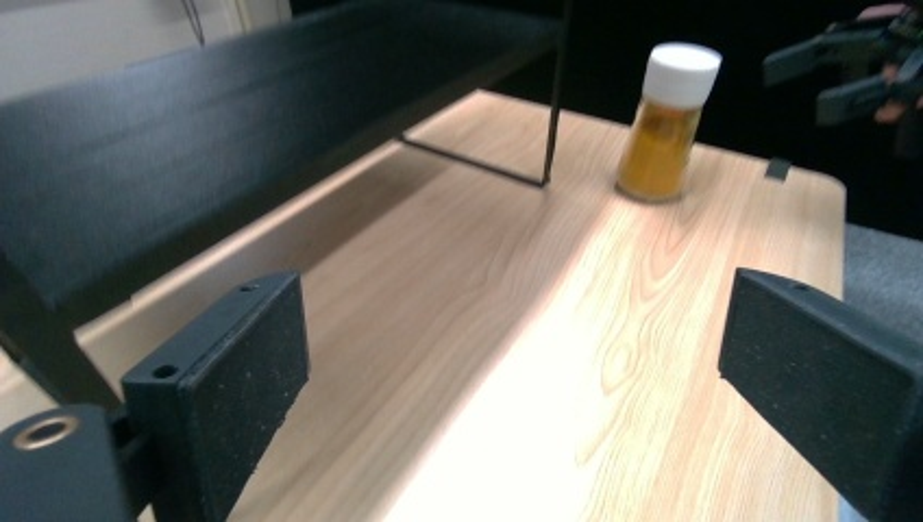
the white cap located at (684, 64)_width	7.0 centimeters
